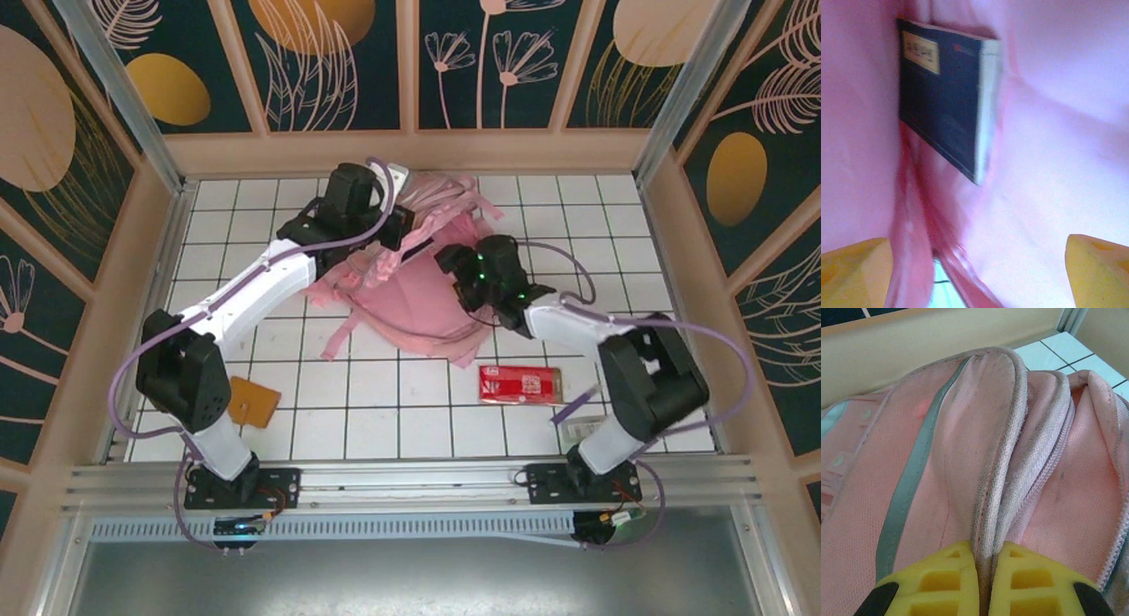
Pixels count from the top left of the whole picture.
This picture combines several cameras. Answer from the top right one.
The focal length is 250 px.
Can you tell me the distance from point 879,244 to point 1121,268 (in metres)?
0.07

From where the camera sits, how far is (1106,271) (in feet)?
0.22

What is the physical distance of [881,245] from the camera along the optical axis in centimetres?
8.4

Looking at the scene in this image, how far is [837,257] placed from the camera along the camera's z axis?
7.4 cm

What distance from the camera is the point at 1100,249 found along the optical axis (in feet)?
0.25

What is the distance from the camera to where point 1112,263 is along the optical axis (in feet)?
0.22

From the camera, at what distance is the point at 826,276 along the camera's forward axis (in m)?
0.07

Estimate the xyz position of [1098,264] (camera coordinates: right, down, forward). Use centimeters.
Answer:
(3.5, 3.1, 7.1)

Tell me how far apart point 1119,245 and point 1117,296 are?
21 mm

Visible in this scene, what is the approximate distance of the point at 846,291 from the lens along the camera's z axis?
6.2cm

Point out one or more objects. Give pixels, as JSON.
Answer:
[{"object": "dark book", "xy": [943, 103]}]

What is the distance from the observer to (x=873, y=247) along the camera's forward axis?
0.08 metres

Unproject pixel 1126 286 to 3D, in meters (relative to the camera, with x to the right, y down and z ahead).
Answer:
(0.035, 0.031, 0.059)
